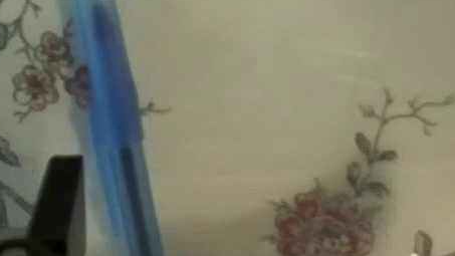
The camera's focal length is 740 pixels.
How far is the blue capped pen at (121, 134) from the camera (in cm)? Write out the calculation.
True span ~ 1.2 cm
Endpoints: (92, 140), (141, 131)
Apparent span = sqrt((141 - 92)**2 + (140 - 131)**2) = 50 px
Distance = focal length * true span / apparent span = 740 * 1.2 / 50 = 17.8 cm
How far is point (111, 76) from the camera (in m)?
0.165
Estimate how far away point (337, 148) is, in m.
0.181
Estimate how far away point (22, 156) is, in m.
0.171
